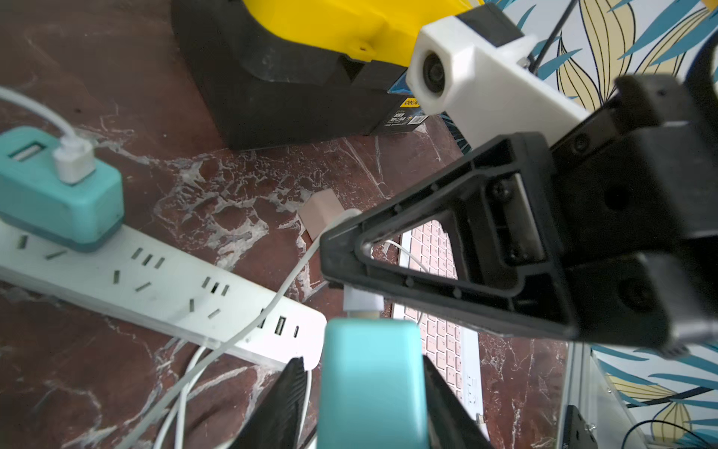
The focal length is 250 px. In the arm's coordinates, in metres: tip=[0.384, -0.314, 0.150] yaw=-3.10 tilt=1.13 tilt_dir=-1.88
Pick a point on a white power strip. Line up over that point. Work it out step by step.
White power strip: pixel (138, 281)
Going straight down, the gripper lands at: (254, 375)
Gap right in the picture ≈ -0.083 m
Gap up in the picture ≈ 0.043 m
Picture right, in the arm's axes = (cos(yaw), sin(yaw)) = (cos(-3.10), sin(-3.10)) = (-0.999, -0.042)
Picture up, in the arm's axes = (-sin(yaw), cos(yaw)) = (0.042, -0.999)
Move = gap right × picture right + gap up × picture up = -0.083 × (-0.999, -0.042) + 0.043 × (0.042, -0.999) = (0.085, -0.039) m
Goal = tip + move = (0.384, -0.314) + (0.085, -0.039) = (0.469, -0.353) m
Distance to move = √(0.085² + (-0.039)²) = 0.094 m
Lined up before moving (within 0.02 m)? 0.094 ≥ 0.02, so no
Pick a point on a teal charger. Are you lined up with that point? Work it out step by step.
Teal charger: pixel (76, 216)
Going straight down, the gripper lands at: (254, 375)
Gap right in the picture ≈ -0.111 m
Gap up in the picture ≈ 0.057 m
Picture right, in the arm's axes = (cos(yaw), sin(yaw)) = (cos(-3.10), sin(-3.10)) = (-0.999, -0.042)
Picture up, in the arm's axes = (-sin(yaw), cos(yaw)) = (0.042, -0.999)
Move = gap right × picture right + gap up × picture up = -0.111 × (-0.999, -0.042) + 0.057 × (0.042, -0.999) = (0.113, -0.052) m
Goal = tip + move = (0.384, -0.314) + (0.113, -0.052) = (0.497, -0.366) m
Distance to move = √(0.113² + (-0.052)²) = 0.124 m
Lined up (within 0.02 m)? 0.124 ≥ 0.02, so no
